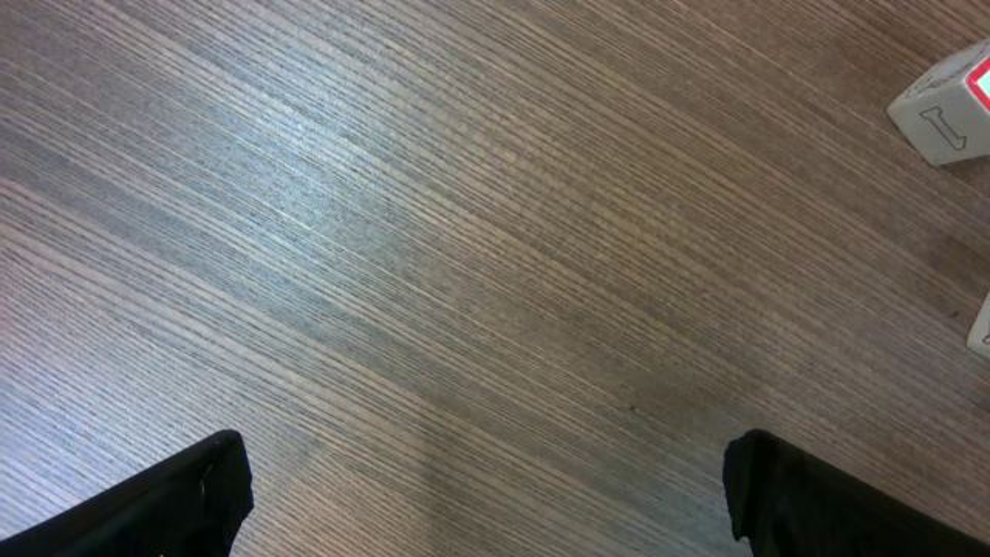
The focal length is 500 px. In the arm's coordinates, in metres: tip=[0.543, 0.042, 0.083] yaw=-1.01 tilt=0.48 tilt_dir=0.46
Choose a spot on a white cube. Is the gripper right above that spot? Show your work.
White cube: at (939, 113)
Where the gripper would land: (481, 373)
Error right in the picture ≈ 0.161 m
Error up in the picture ≈ 0.096 m
Picture right, in the arm's axes = (cos(yaw), sin(yaw)) = (cos(-1.01), sin(-1.01)) = (0.532, -0.847)
Picture up, in the arm's axes = (-sin(yaw), cos(yaw)) = (0.847, 0.532)
Move = error right * picture right + error up * picture up = 0.161 * (0.532, -0.847) + 0.096 * (0.847, 0.532) = (0.167, -0.085) m
Target = tip + move = (0.543, 0.042) + (0.167, -0.085) = (0.710, -0.043) m
Distance to move = sqrt(0.167^2 + (-0.085)^2) = 0.187 m
Lined up (within 0.02 m)? 0.187 >= 0.02, so no
